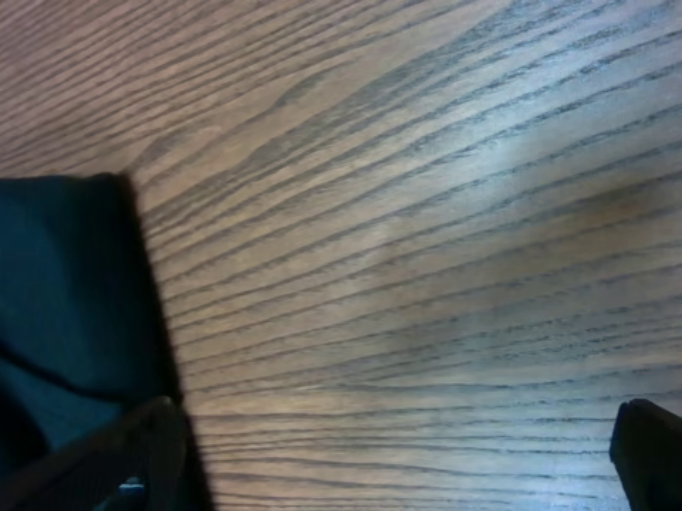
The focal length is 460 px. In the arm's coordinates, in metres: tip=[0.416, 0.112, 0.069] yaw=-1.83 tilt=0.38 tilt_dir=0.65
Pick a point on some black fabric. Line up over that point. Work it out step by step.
Black fabric: at (58, 362)
Spot straight below the gripper: (463, 311)
Error right in the image ~ -0.168 m
Error up in the image ~ -0.032 m
Image right, in the arm's axes = (cos(yaw), sin(yaw)) = (cos(-1.83), sin(-1.83)) = (-0.256, -0.967)
Image up, in the arm's axes = (-sin(yaw), cos(yaw)) = (0.967, -0.256)
Move = error right * image right + error up * image up = -0.168 * (-0.256, -0.967) + (-0.032) * (0.967, -0.256) = (0.012, 0.171) m
Goal = tip + move = (0.416, 0.112) + (0.012, 0.171) = (0.428, 0.283) m
Length of the move = sqrt(0.012**2 + 0.171**2) = 0.171 m
Lined up before moving (within 0.02 m)? 0.171 >= 0.02, so no
